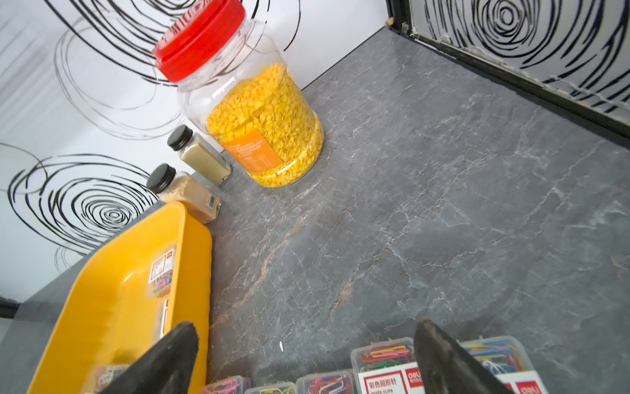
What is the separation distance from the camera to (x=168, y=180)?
0.32m

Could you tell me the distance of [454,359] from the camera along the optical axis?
7.3 cm

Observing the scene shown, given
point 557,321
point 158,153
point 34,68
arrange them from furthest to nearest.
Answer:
point 158,153, point 34,68, point 557,321

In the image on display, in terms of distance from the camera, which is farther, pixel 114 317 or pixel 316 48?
pixel 316 48

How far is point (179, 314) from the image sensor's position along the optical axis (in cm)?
23.4

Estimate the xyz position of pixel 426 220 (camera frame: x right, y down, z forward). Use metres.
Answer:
(0.109, 0.022, 0.235)

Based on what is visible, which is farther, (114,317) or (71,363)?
(114,317)

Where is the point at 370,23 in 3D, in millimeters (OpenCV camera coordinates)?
(107, -315, 462)

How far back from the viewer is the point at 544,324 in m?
0.17

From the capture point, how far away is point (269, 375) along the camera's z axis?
0.23 metres

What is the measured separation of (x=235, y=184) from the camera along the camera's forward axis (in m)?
0.41

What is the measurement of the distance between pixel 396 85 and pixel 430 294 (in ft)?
0.90

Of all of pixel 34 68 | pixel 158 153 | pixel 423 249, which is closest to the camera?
pixel 423 249

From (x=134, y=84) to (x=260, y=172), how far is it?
1.017 feet

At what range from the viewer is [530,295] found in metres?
0.18

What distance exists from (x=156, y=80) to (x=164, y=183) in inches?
8.60

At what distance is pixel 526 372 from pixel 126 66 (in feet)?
1.96

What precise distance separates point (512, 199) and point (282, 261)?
0.24 m

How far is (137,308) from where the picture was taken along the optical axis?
35.9cm

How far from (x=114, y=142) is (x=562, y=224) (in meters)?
0.67

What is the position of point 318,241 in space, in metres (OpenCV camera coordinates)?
(0.004, 0.049, 0.278)

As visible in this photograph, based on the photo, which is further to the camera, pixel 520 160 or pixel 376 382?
pixel 520 160

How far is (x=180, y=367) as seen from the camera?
81 millimetres
